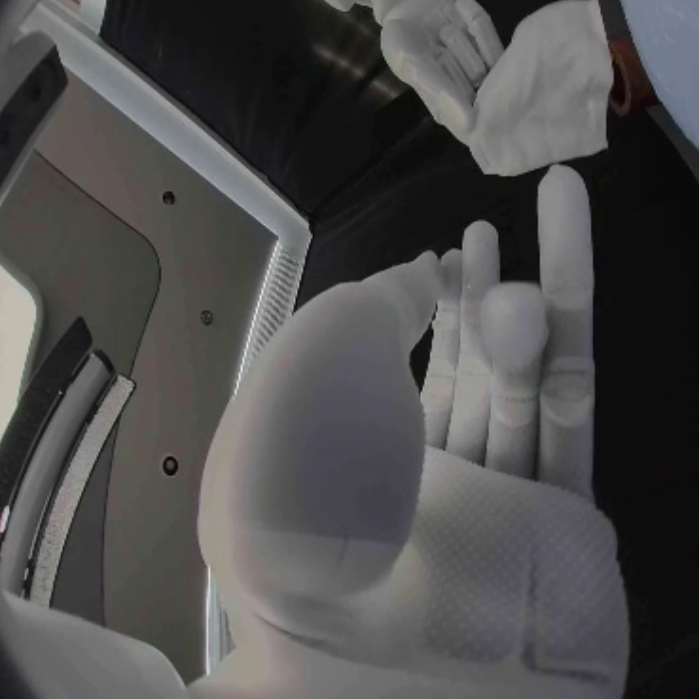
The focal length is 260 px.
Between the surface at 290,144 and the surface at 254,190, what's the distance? About 0.315 metres.
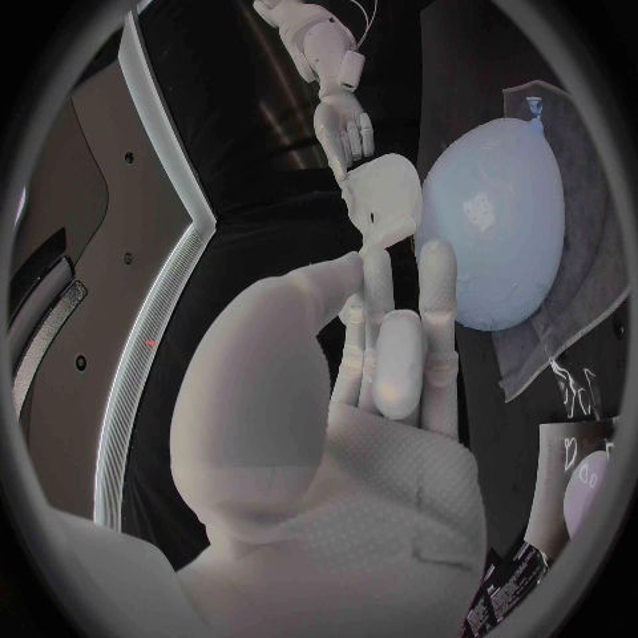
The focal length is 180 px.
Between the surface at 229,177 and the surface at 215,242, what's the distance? About 0.427 metres.
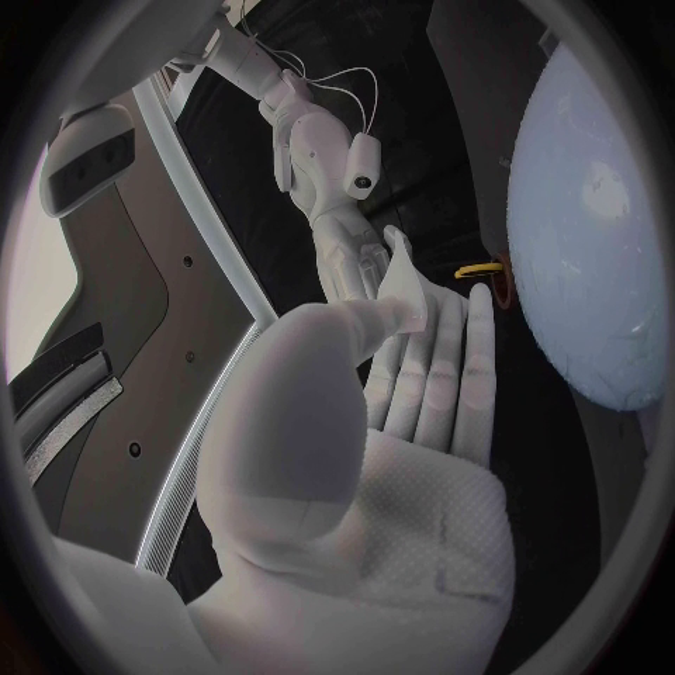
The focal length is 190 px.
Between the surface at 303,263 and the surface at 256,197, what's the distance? About 0.502 metres.
